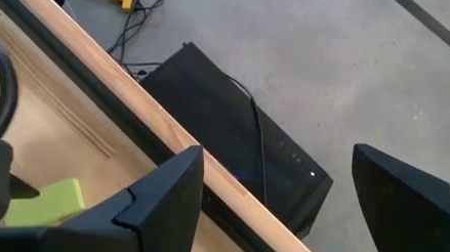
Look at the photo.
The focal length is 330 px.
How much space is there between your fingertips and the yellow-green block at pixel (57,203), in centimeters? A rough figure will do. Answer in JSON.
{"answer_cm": 27}

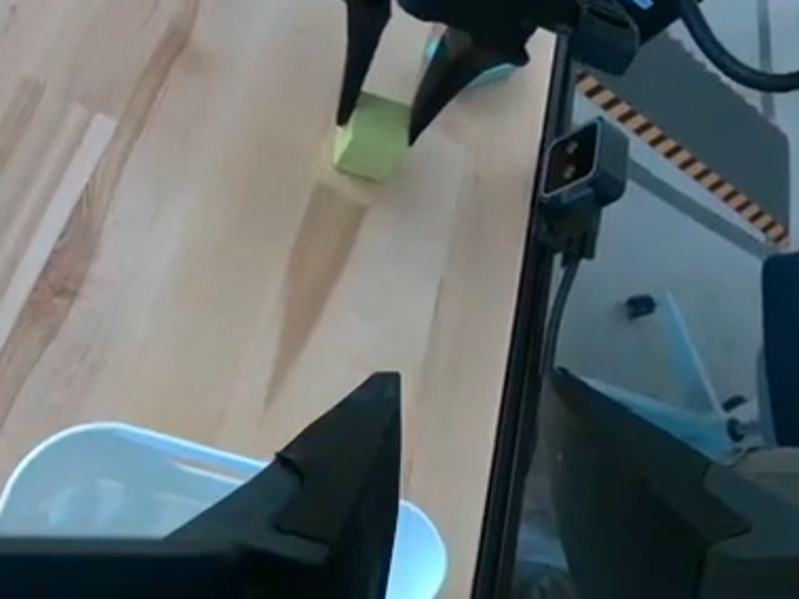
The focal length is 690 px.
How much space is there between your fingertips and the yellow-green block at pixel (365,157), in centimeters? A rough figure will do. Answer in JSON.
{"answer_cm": 26}

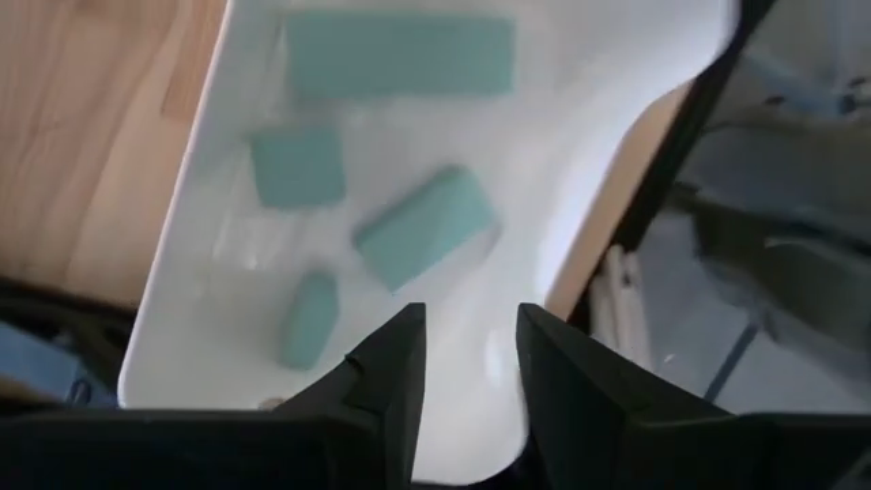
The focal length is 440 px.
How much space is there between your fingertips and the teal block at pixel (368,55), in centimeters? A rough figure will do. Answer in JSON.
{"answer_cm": 13}

